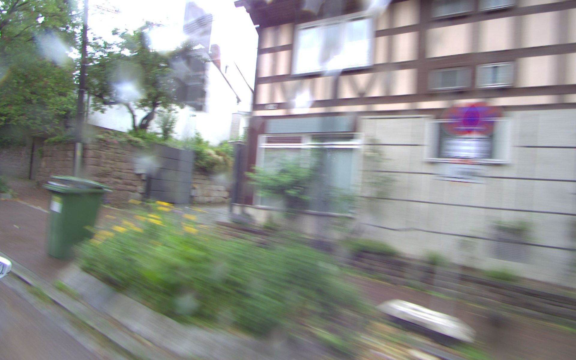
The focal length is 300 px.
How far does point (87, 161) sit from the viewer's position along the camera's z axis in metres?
9.98

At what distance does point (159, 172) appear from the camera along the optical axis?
11.7m

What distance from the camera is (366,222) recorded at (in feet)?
19.8

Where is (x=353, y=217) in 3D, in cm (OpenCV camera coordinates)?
(139, 61, 639)

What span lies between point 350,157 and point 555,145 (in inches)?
140

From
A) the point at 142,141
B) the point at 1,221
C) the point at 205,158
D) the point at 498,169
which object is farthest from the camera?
the point at 205,158

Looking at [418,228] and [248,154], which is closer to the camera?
[418,228]

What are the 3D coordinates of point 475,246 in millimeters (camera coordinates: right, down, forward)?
(3431, 1042, 5465)

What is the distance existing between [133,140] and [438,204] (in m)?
10.6

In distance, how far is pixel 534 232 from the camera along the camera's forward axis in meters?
5.10

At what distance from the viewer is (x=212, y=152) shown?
47.0ft

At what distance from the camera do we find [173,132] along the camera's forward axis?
15.7 metres

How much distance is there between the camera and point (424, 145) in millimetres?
5872

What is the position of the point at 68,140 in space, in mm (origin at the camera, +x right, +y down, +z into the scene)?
(-8224, -1706, 11021)

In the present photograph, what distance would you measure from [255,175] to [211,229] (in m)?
1.95

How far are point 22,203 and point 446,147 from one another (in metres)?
11.0

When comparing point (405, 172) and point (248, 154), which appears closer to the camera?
point (405, 172)

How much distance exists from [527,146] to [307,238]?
437 cm

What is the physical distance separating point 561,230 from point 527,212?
62 cm

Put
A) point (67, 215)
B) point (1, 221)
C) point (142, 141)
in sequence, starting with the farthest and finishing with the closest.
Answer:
point (142, 141) > point (1, 221) > point (67, 215)

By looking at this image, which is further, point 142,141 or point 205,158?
point 205,158

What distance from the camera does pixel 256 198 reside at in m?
7.51

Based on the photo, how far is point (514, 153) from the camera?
5281 mm
